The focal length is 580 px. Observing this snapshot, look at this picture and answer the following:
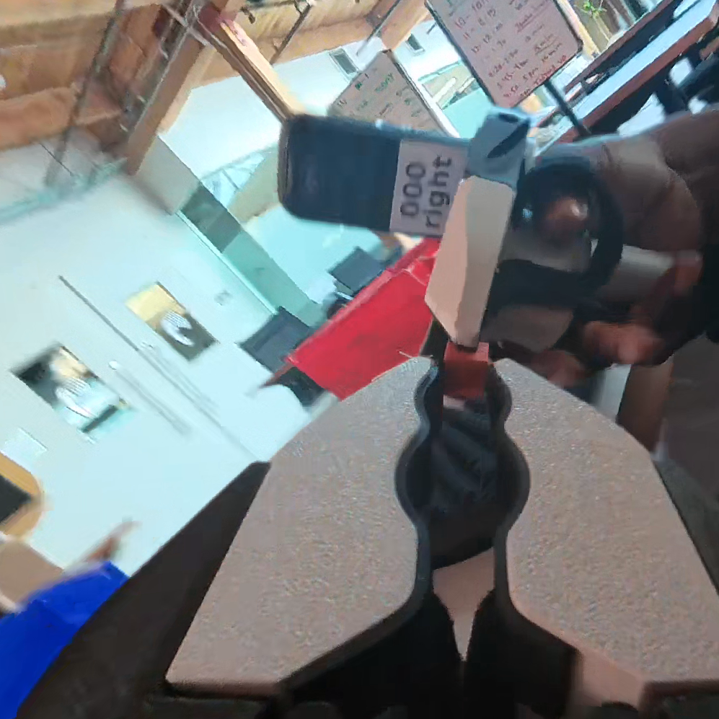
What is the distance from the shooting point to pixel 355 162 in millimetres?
256

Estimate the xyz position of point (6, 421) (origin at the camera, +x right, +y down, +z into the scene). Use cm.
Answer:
(-244.4, 49.7, 475.3)

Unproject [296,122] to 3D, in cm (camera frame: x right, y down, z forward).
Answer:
(-2.0, -9.3, 25.1)

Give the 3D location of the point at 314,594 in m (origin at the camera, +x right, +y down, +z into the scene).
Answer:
(-0.005, 0.030, 0.072)

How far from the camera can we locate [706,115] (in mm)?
231

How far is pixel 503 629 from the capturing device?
0.070 metres

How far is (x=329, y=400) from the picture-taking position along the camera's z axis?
291.6 centimetres

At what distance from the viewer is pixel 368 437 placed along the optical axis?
100mm

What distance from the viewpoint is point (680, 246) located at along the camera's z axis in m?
0.215

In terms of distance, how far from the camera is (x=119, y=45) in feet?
18.037

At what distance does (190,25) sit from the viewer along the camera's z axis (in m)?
4.991

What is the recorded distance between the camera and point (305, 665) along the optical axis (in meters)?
0.064
